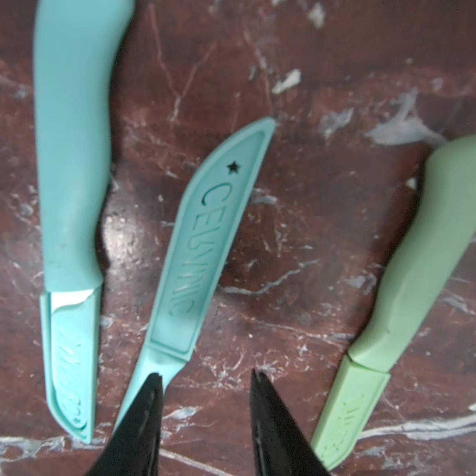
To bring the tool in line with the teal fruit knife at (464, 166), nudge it right.
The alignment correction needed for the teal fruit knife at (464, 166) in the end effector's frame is 72mm to the right and 70mm up.
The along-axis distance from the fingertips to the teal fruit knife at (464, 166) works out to 13mm.
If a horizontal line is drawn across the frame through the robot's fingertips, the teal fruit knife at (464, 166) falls above it.
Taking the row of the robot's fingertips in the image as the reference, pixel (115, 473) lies below it.
